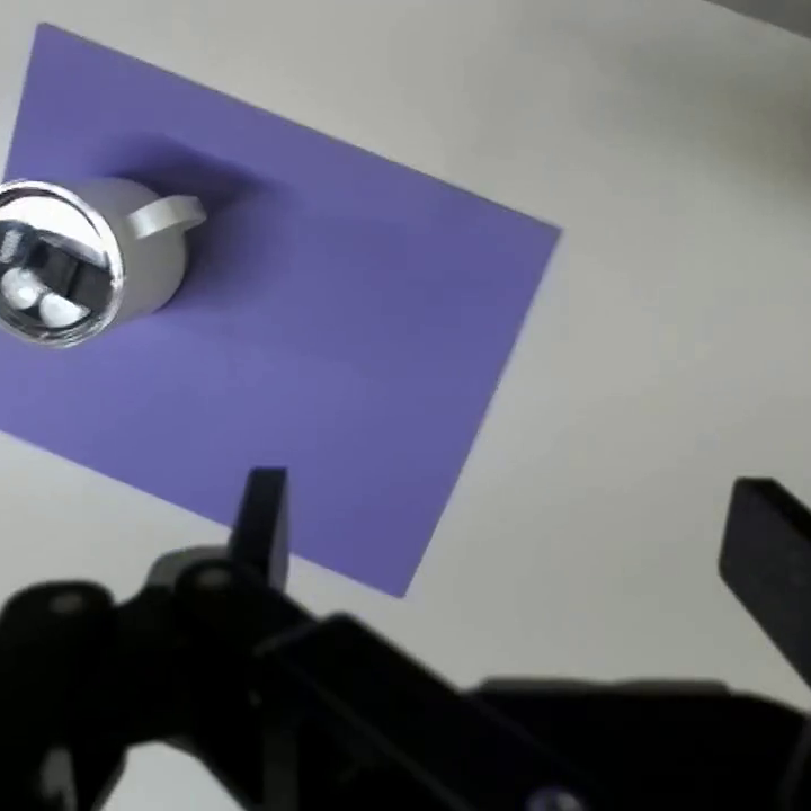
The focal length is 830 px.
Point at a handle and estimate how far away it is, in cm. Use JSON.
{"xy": [167, 213], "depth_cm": 41.7}
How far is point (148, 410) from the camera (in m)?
0.54
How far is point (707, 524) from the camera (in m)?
0.51
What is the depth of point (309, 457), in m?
0.53
